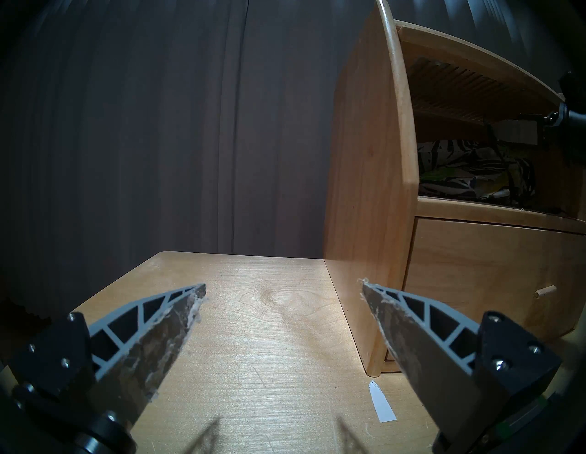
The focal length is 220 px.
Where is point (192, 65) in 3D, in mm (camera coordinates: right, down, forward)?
(-415, -686, 852)

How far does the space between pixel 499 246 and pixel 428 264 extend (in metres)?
0.07

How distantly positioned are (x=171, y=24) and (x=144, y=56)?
0.19 m

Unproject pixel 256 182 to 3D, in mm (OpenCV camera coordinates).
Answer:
(-139, -188, 946)

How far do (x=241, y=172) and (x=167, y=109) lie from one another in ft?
1.37

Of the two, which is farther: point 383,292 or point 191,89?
point 191,89

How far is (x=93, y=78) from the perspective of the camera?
804 mm

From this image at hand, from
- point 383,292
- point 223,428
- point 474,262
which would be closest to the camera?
point 383,292

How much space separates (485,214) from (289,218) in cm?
82.8

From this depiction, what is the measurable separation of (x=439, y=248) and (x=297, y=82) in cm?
97.8

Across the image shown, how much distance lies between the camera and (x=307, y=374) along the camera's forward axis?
0.20m

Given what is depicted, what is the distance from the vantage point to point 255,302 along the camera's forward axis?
32.2 centimetres

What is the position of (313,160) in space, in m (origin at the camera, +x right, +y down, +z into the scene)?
(0.105, -0.279, 0.943)

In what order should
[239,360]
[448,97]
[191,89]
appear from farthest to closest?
[191,89] → [448,97] → [239,360]

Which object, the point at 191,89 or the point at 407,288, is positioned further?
the point at 191,89

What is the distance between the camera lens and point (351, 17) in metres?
0.88

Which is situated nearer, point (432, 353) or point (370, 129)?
point (432, 353)

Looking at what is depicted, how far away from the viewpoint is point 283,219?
974 millimetres

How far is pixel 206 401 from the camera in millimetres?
164

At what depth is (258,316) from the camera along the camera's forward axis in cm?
29.0

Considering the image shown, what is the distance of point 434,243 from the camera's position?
166 millimetres

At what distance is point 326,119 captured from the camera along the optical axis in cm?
92.5

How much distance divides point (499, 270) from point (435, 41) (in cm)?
23.0
